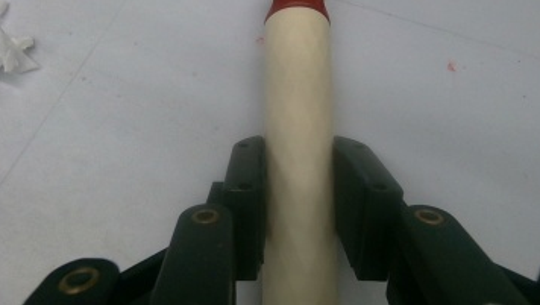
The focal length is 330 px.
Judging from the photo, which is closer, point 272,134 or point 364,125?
point 272,134

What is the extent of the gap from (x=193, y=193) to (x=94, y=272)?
0.174 ft

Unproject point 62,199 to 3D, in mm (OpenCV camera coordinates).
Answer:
(-70, 16, 110)

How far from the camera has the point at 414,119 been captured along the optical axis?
0.12m

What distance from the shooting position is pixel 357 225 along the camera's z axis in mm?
78

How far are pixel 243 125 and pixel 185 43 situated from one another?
0.04m

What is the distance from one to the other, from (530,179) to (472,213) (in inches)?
1.05

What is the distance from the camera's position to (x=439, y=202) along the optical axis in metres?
0.11

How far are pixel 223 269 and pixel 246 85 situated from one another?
8.3cm

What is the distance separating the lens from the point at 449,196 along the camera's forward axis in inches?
4.49

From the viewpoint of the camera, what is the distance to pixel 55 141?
117 mm

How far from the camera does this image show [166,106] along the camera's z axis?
0.12 metres

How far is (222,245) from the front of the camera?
64 mm

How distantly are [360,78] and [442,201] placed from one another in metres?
0.05

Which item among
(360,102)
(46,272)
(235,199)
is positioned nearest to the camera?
(235,199)

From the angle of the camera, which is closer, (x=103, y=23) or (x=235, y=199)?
(x=235, y=199)

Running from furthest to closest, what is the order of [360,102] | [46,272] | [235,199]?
[360,102] > [46,272] > [235,199]

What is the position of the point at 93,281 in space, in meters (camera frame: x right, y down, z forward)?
(-0.032, 0.023, 0.058)

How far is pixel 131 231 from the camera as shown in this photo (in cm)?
10.7

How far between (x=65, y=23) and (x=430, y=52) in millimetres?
150

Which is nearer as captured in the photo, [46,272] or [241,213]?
[241,213]

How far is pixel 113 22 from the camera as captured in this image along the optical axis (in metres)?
0.14

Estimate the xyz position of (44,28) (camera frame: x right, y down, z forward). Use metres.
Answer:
(-0.092, -0.051, 0.134)
